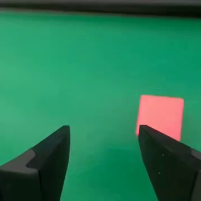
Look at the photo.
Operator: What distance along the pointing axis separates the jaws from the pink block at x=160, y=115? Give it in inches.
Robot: 0.9 in more.
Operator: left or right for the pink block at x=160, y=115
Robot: Right, I think.
